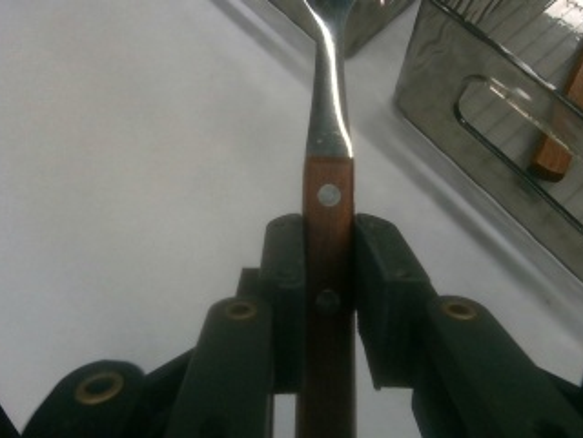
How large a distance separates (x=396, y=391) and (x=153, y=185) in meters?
0.157

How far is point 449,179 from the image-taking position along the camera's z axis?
20.2 centimetres

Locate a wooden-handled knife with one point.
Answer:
[576, 97]

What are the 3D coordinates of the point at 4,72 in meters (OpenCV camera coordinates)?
(-0.172, -0.088, 0.236)

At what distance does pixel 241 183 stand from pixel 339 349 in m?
0.137

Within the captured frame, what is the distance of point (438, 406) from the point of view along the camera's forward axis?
62mm

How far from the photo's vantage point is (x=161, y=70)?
230 millimetres

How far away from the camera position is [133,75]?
230mm

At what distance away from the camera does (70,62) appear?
0.235 meters

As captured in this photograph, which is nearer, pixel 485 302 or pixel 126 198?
pixel 485 302

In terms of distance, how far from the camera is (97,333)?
19.3 cm

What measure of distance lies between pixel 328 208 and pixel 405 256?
0.73 inches

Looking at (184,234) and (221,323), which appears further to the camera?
(184,234)

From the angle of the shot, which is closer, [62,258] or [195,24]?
[62,258]

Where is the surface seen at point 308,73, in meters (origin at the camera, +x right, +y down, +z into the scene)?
(0.010, -0.082, 0.223)

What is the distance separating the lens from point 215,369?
0.054 meters

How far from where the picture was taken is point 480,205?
0.197 m

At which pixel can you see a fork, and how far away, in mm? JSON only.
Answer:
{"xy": [328, 137], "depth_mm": 87}

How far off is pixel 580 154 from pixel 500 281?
0.240 ft
